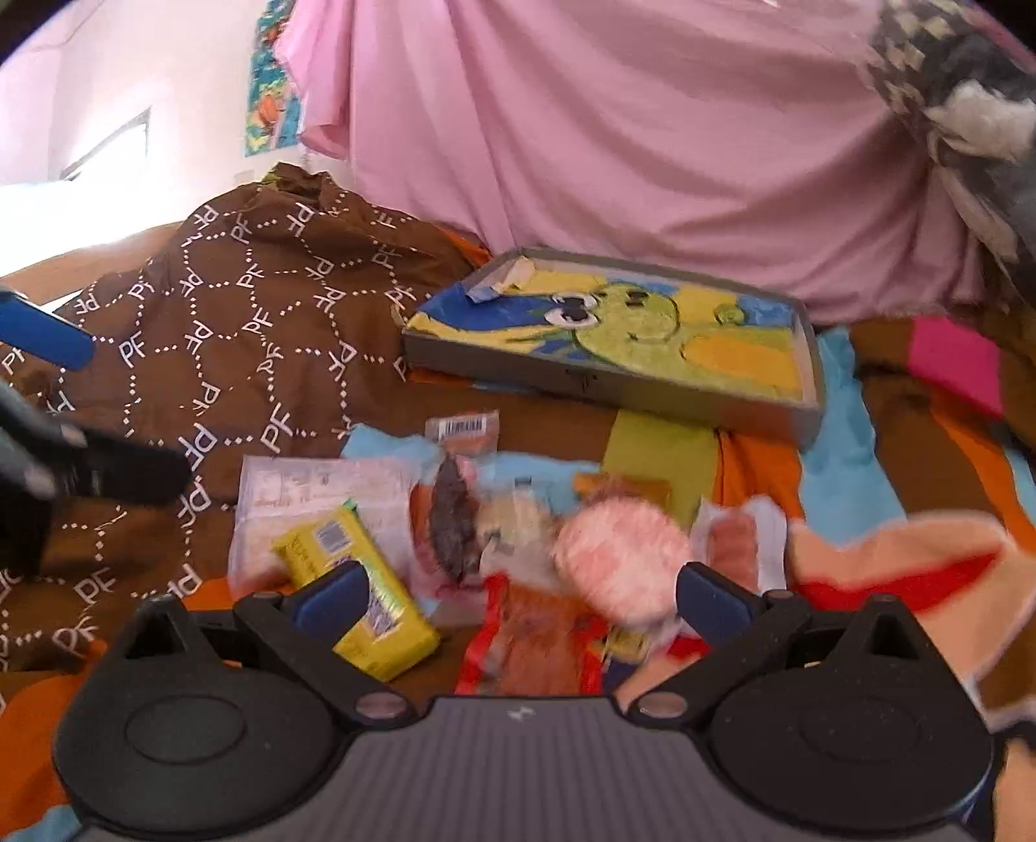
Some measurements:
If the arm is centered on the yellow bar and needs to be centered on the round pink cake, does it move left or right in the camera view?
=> Right
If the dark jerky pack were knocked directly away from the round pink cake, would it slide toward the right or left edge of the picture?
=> Left
